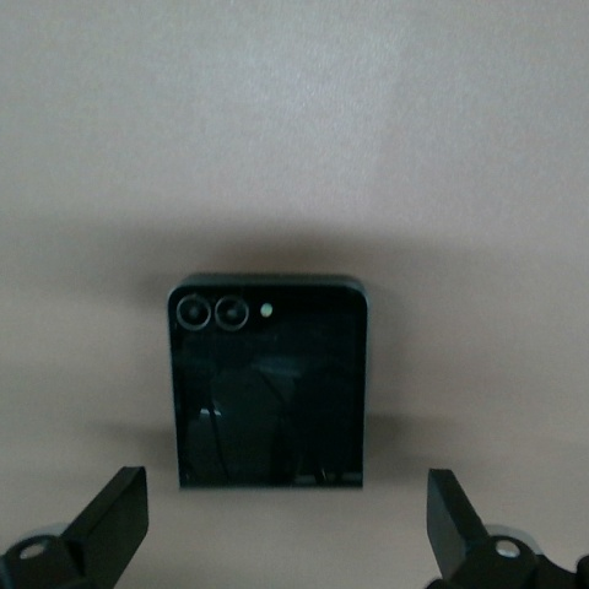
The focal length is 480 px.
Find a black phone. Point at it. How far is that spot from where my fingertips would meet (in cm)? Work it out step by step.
Where the fingertips would meet: at (288, 479), depth ≈ 16.4 cm
Black phone: at (269, 346), depth ≈ 16.3 cm
Ahead = object depth − fingertip depth = 16.3 − 16.4 = -0.1 cm
Right of the fingertips ≈ -0.6 cm
Down from the fingertips ≈ -4.6 cm
Straight-line distance = √(ahead² + right² + down²) = √((-0.1)² + (-0.6)² + (-4.6)²) = 4.6 cm
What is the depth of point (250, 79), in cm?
15.7
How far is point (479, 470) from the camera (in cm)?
20.0
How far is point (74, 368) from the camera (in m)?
0.182
